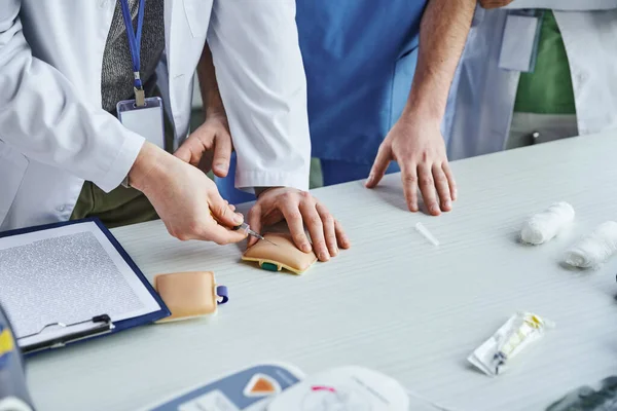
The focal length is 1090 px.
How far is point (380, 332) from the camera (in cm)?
125.1
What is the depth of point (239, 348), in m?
1.228
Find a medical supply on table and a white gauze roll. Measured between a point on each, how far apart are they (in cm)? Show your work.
Medical supply on table: pixel (508, 342), depth ≈ 121.8 cm
White gauze roll: pixel (547, 223), depth ≈ 142.6 cm
Offset in the image plane ≈ 15.8 cm
Depth offset = 142.6 - 121.8 = 20.8 cm
Straight-line distance = √(offset in the image plane² + depth offset²) = √(15.8² + 20.8²) = 26.1 cm
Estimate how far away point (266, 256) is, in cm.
137.9
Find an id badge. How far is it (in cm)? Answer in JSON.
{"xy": [520, 41], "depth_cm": 196.5}
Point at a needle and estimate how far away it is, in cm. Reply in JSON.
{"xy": [248, 231], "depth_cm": 142.5}
